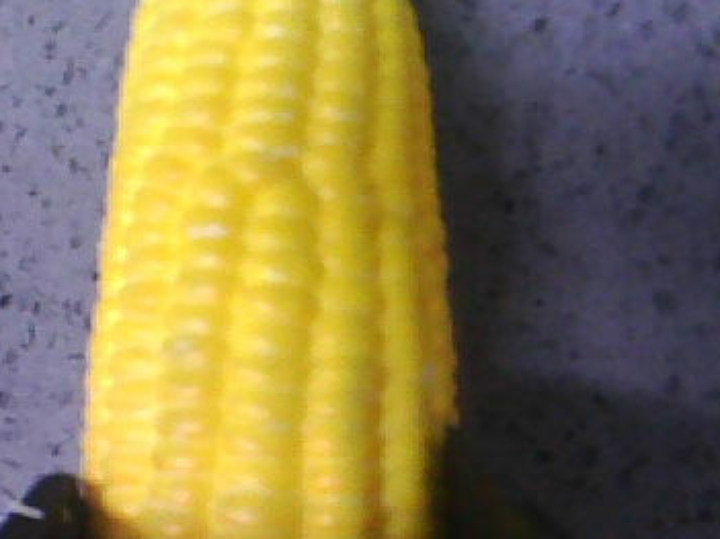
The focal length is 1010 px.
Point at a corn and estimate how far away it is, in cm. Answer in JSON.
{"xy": [269, 410], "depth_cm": 10.1}
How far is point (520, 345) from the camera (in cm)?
14.7
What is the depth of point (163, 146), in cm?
11.6
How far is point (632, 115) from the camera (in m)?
0.149
